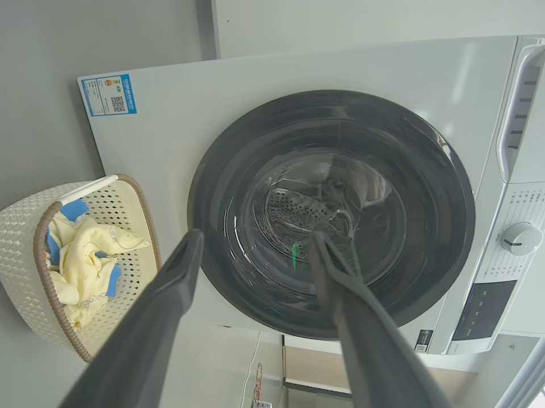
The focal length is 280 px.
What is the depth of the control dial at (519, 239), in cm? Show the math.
Real size ≈ 5.7 cm
Edges: (510, 253), (530, 224)
Size in pixels = √((530 − 510)² + (253 − 224)²) = 35 px
Depth = focal length × real size / size in pixels = 280 × 5.7 / 35 = 45.6 cm
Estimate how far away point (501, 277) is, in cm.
50.0
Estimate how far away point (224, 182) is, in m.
0.484
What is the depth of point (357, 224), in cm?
52.4
